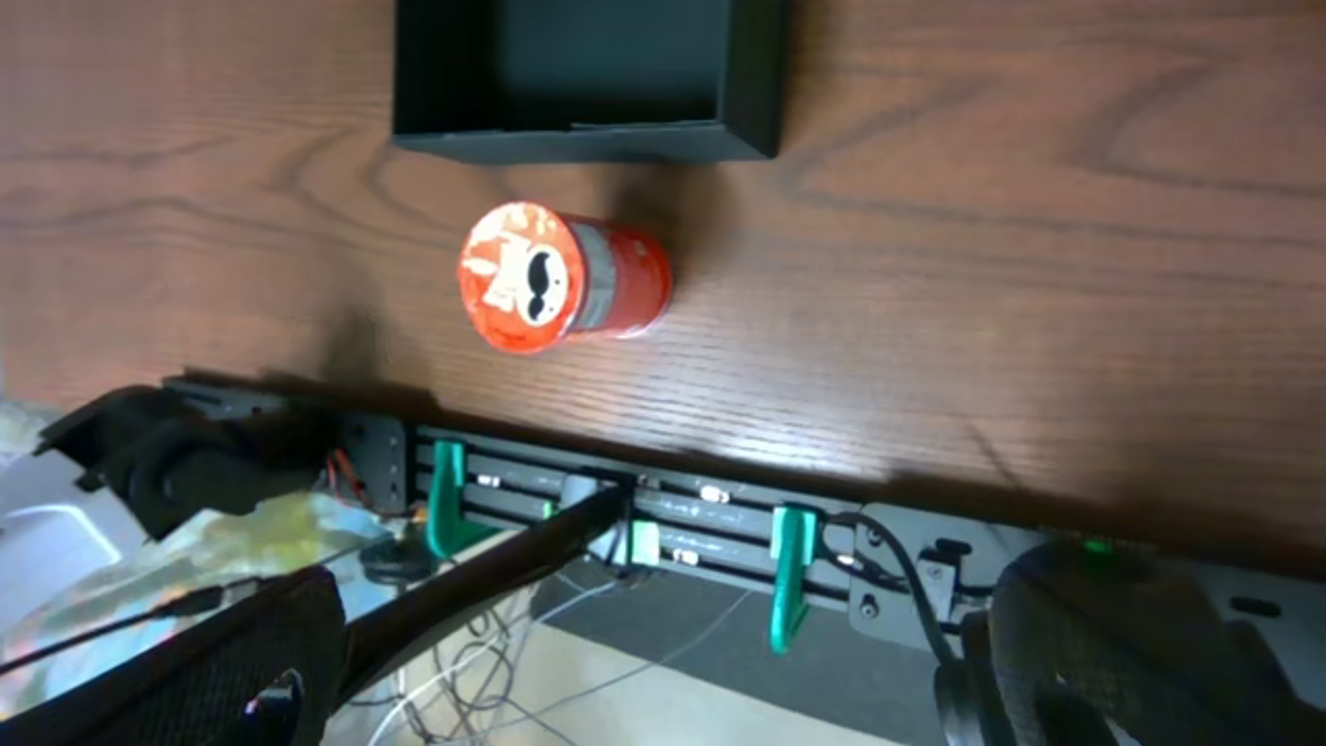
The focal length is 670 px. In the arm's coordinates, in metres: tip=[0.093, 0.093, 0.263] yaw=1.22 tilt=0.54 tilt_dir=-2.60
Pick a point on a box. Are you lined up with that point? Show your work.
Box: at (541, 81)
Spot straight below the gripper: (889, 390)
Offset right in the image ≈ -0.208 m
Offset up in the image ≈ 0.179 m
Image right, in the arm's axes = (cos(yaw), sin(yaw)) = (cos(1.22), sin(1.22)) = (0.344, 0.939)
Image up, in the arm's axes = (-sin(yaw), cos(yaw)) = (-0.939, 0.344)
Move = offset right · image right + offset up · image up = -0.208 · (0.344, 0.939) + 0.179 · (-0.939, 0.344) = (-0.240, -0.134) m
Goal = tip + move = (0.093, 0.093) + (-0.240, -0.134) = (-0.147, -0.041) m
Length of the move = √((-0.240)² + (-0.134)²) = 0.275 m
Lined up (within 0.02 m)? 0.275 ≥ 0.02, so no
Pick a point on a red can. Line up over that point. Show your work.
Red can: at (564, 278)
Spot straight below the gripper: (889, 390)
Offset right in the image ≈ -0.132 m
Offset up in the image ≈ 0.055 m
Image right, in the arm's axes = (cos(yaw), sin(yaw)) = (cos(1.22), sin(1.22)) = (0.344, 0.939)
Image up, in the arm's axes = (-sin(yaw), cos(yaw)) = (-0.939, 0.344)
Move = offset right · image right + offset up · image up = -0.132 · (0.344, 0.939) + 0.055 · (-0.939, 0.344) = (-0.097, -0.105) m
Goal = tip + move = (0.093, 0.093) + (-0.097, -0.105) = (-0.004, -0.012) m
Length of the move = √((-0.097)² + (-0.105)²) = 0.143 m
Lined up before moving (within 0.02 m)? 0.143 ≥ 0.02, so no
